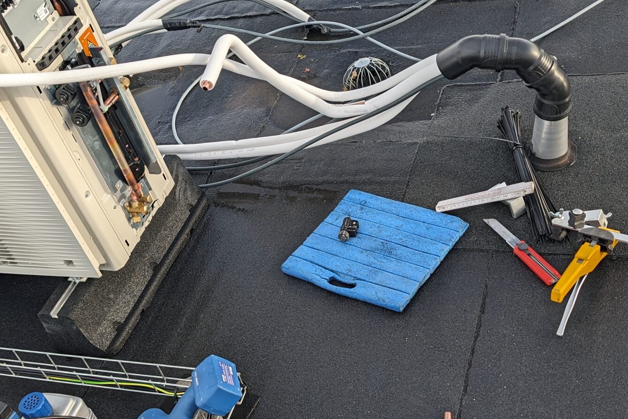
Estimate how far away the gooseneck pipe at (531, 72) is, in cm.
212.5
